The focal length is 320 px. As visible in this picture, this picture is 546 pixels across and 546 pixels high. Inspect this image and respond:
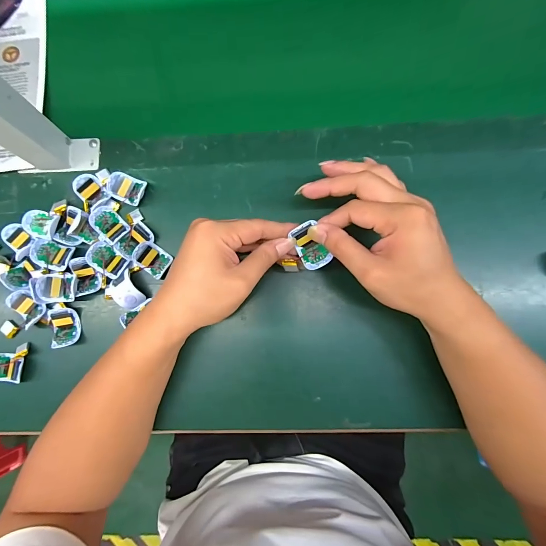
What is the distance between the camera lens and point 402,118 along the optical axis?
0.86 metres

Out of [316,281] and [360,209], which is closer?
[360,209]

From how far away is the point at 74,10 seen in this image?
15.77 inches

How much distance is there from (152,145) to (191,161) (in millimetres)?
52

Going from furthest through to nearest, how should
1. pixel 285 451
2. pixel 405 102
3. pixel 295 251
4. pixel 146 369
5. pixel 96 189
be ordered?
pixel 405 102 → pixel 285 451 → pixel 96 189 → pixel 295 251 → pixel 146 369

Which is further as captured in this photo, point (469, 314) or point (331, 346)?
point (331, 346)

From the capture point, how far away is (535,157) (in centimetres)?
37.3

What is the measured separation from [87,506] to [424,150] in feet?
1.59

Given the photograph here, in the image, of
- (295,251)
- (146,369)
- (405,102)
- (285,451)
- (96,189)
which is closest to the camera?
(146,369)

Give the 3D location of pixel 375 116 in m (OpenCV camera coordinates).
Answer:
(0.269, -0.428, 0.886)

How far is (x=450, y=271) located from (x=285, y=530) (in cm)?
27.3

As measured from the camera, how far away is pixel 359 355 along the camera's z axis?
1.164 feet

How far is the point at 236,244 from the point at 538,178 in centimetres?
34.5

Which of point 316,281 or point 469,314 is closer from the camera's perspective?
point 469,314

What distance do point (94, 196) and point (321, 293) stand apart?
0.926ft

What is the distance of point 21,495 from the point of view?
25.4 centimetres

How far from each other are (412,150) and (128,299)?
13.90 inches

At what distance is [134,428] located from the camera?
280 mm

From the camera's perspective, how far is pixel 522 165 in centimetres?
37.3

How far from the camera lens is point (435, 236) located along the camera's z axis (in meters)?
0.25

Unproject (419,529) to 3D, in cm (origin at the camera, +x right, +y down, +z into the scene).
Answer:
(46.6, 83.7, 110.3)

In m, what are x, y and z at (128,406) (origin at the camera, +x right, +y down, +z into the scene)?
(-0.126, 0.115, 0.260)

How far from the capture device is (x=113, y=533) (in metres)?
1.01
